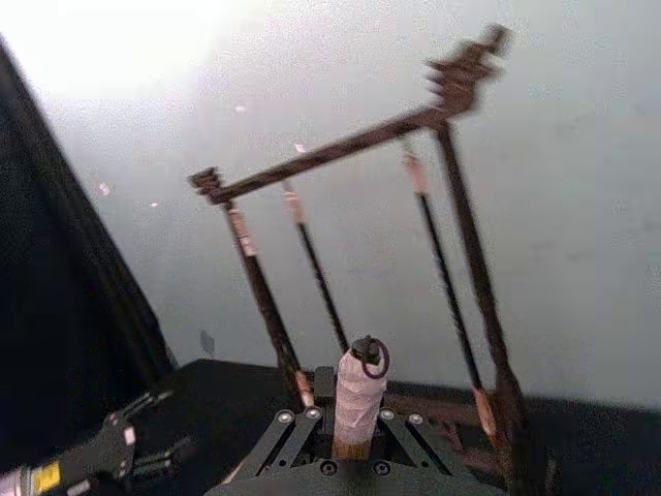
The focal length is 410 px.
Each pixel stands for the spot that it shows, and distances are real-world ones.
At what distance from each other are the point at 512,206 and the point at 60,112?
1.000m

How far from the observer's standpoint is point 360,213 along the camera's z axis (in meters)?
0.529

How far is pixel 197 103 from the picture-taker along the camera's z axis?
2.077 feet

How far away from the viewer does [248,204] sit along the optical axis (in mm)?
660

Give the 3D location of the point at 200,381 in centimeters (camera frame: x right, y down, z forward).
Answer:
(-26.9, 28.2, 85.5)

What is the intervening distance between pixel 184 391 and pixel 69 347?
1.151ft

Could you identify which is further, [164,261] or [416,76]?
[164,261]

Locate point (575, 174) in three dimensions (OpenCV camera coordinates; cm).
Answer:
(22.4, -6.7, 36.6)

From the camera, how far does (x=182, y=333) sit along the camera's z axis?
39.61 inches

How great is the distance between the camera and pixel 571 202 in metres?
0.376

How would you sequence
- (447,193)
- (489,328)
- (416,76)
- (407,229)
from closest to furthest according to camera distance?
(489,328), (416,76), (447,193), (407,229)

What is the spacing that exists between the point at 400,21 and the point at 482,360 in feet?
1.307

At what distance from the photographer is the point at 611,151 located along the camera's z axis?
1.125 ft

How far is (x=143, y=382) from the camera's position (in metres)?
1.037

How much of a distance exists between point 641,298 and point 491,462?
0.207 meters

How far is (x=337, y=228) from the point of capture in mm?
565

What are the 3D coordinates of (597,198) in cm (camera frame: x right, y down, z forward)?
(24.3, -4.5, 36.3)

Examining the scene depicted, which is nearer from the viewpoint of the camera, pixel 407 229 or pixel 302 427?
pixel 302 427

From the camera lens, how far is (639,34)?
0.305m

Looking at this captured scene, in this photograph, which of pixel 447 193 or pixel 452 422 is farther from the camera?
pixel 447 193

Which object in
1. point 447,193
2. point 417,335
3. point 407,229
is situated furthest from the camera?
point 417,335

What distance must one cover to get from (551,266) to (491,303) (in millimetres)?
171

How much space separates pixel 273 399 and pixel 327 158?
49.0cm
